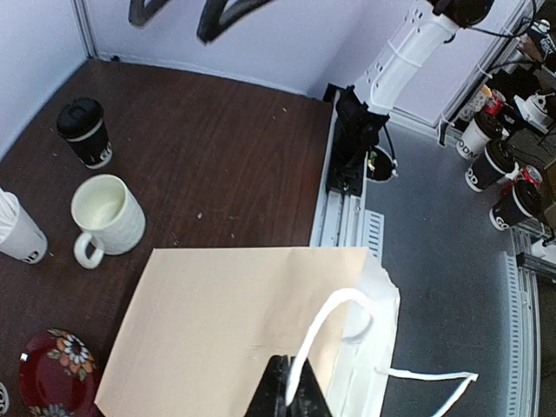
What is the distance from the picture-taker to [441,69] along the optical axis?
54.8 centimetres

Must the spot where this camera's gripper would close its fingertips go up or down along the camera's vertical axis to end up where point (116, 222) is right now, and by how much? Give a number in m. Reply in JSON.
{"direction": "up", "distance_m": 0.045}

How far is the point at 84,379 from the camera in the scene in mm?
305

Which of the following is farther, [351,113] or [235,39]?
[235,39]

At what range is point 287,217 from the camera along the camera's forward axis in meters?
0.489

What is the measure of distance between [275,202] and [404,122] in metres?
0.414

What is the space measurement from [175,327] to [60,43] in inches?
31.38

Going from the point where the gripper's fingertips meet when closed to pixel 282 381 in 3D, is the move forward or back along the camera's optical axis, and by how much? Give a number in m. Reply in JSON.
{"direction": "back", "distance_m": 0.017}

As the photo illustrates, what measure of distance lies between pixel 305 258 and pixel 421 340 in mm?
347

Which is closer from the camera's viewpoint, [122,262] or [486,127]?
[122,262]

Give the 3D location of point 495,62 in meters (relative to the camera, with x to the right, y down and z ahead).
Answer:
(0.458, -0.338, 0.462)

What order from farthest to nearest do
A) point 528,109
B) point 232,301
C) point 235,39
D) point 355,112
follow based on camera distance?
1. point 528,109
2. point 235,39
3. point 355,112
4. point 232,301

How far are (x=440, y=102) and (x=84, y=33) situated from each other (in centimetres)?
98.4

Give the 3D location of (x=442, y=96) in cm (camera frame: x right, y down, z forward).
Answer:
(38.6, -29.6, 60.7)

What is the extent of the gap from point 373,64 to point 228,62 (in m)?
0.424

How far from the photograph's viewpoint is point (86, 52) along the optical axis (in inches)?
24.82

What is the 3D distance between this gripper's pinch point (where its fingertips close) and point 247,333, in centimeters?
10.9

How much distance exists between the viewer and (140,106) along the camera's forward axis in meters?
0.556

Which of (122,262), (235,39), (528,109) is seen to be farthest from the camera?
(528,109)

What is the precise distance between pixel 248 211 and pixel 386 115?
0.276 m

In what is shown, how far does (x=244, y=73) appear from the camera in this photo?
2.268 feet

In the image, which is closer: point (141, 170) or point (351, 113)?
point (351, 113)

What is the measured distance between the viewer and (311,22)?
1.774ft

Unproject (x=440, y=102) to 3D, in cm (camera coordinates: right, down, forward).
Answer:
(38.6, -28.6, 62.4)

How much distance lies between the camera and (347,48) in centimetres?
58.2

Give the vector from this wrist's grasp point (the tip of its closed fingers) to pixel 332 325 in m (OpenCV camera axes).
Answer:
(0.026, 0.009, 0.067)

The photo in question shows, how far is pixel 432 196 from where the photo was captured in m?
0.568
